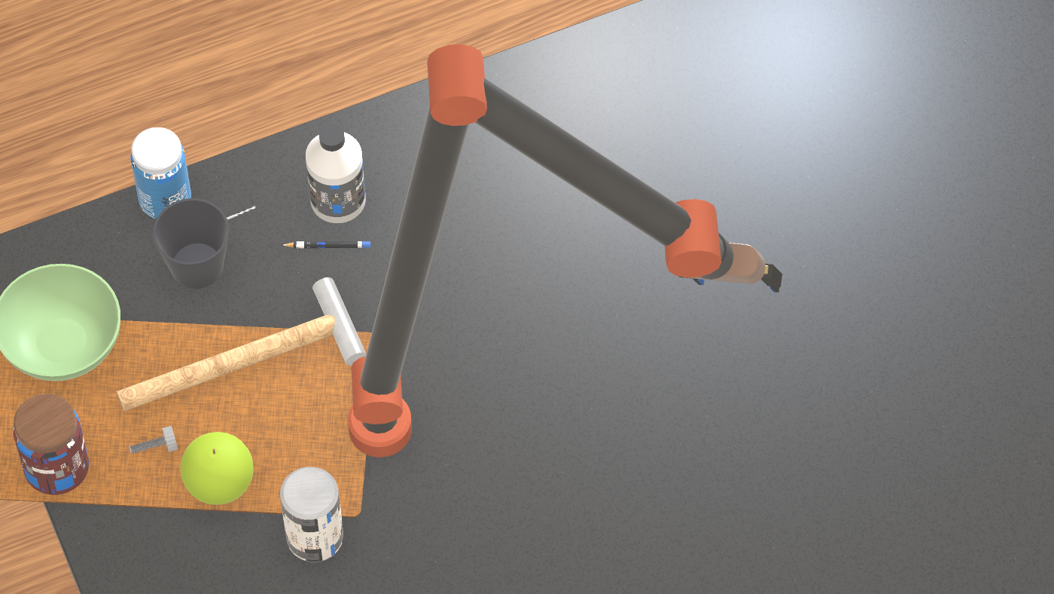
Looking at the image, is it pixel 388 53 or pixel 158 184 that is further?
pixel 388 53

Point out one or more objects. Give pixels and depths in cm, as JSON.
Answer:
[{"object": "jar", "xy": [50, 444], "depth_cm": 425.3}, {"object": "hammer", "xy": [257, 350], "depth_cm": 442.0}]

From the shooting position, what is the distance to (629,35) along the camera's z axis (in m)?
4.662

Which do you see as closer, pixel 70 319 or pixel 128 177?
pixel 70 319

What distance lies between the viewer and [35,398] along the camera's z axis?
14.049ft

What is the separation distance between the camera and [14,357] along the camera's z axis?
4.416 metres

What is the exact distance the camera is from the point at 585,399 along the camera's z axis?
4416 mm

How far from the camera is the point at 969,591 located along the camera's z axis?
429.4 cm

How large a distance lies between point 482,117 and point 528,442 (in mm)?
739

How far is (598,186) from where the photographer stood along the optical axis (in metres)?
3.790

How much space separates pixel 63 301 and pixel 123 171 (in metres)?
0.850

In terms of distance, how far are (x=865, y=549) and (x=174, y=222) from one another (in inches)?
35.86

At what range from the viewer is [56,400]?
4280 millimetres

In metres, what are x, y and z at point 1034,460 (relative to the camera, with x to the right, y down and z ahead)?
(0.593, 0.192, 4.374)

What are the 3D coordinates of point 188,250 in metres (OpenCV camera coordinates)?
(-0.408, -0.056, 4.512)

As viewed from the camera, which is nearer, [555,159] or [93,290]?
[555,159]

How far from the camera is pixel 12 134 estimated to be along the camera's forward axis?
5.329m

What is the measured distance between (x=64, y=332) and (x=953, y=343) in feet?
3.475
